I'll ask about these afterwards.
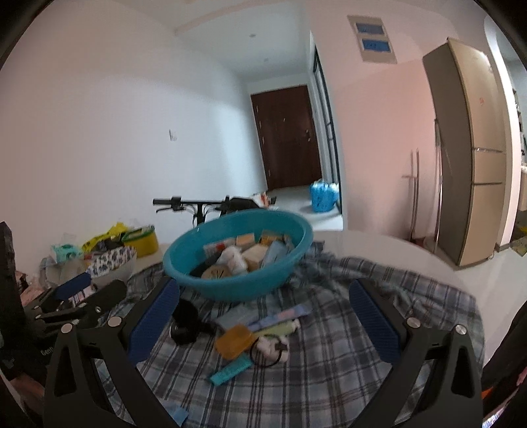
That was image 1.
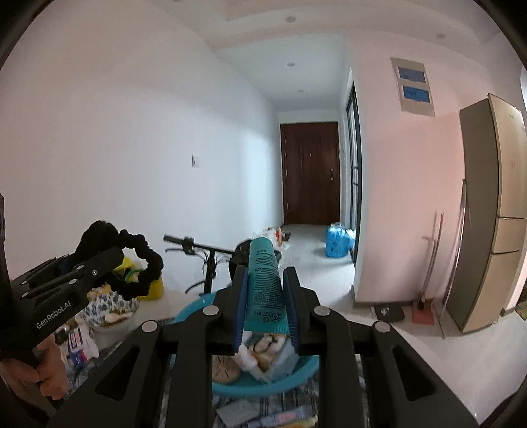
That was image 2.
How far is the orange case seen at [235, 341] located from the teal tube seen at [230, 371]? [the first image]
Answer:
roughly 5.0 cm
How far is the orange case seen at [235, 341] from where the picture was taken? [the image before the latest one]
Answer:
roughly 26.3 cm
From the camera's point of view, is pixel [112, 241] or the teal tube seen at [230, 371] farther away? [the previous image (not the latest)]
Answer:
pixel [112, 241]
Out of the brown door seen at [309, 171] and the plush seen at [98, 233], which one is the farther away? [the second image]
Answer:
the brown door
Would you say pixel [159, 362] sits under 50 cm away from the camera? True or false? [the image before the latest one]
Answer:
true
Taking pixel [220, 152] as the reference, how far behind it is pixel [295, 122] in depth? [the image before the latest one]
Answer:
roughly 151.4 cm
